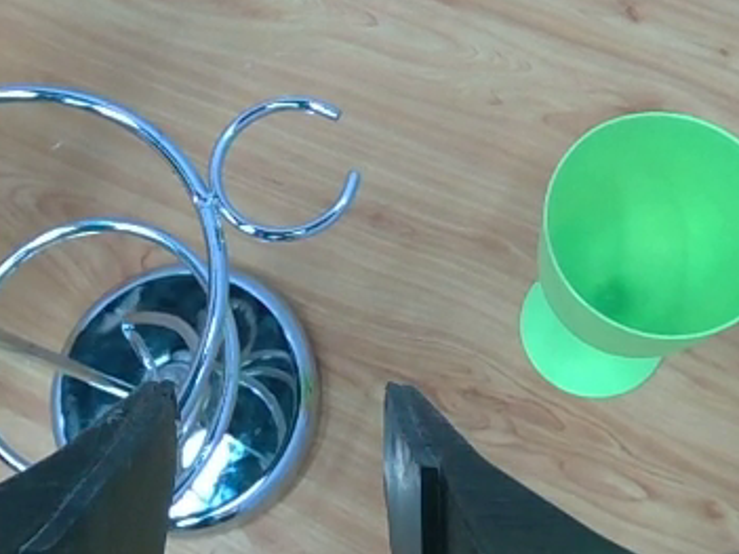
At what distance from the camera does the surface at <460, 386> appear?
Close to 47.7 centimetres.

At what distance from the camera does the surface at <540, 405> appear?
Close to 47.1 centimetres.

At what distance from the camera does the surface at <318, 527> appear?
Close to 46.2 centimetres.

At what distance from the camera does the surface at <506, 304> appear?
Close to 48.7 centimetres.

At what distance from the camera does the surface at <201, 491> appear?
Close to 45.3 centimetres.

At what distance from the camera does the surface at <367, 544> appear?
Close to 45.8 centimetres.

